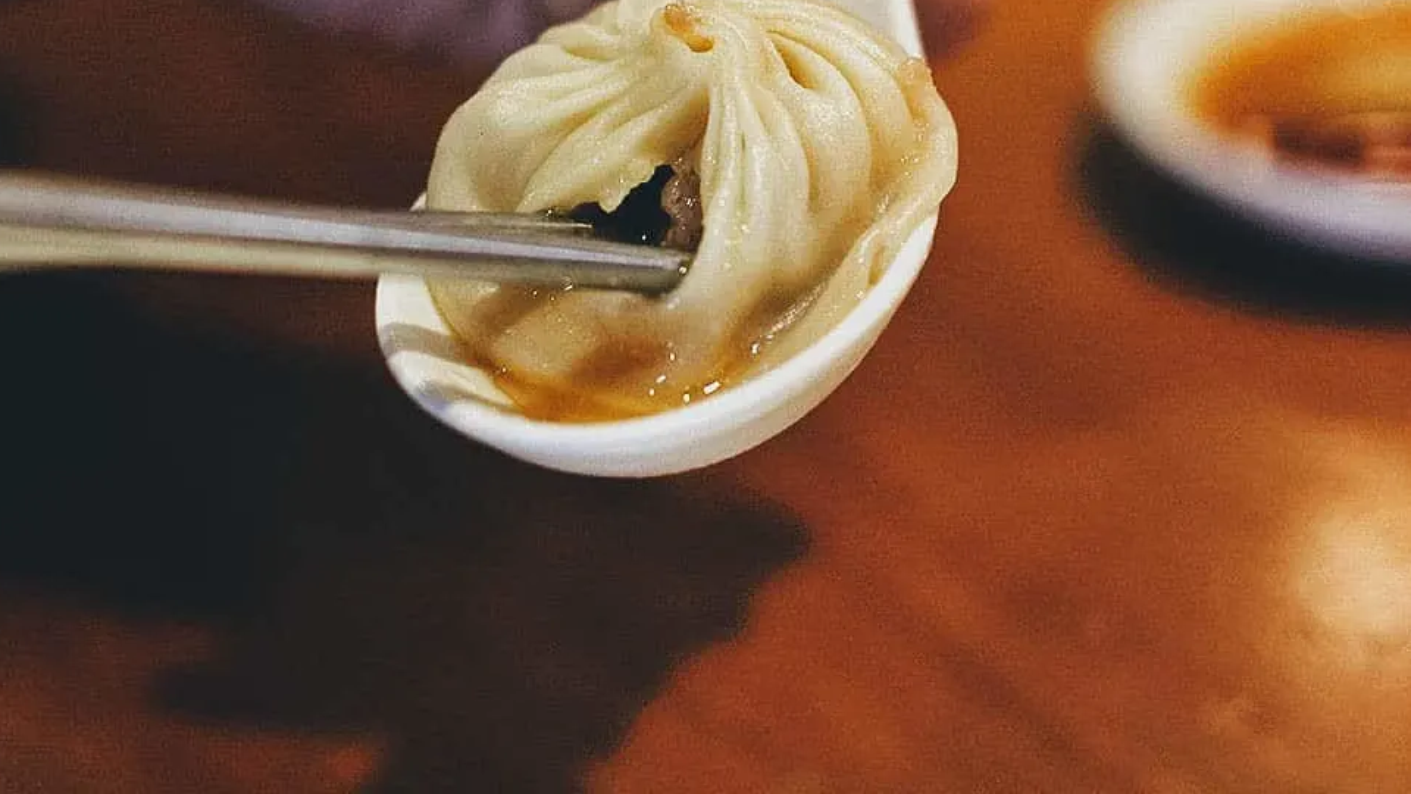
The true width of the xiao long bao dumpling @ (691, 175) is 5 centimeters.
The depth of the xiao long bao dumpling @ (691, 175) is 20 centimeters.
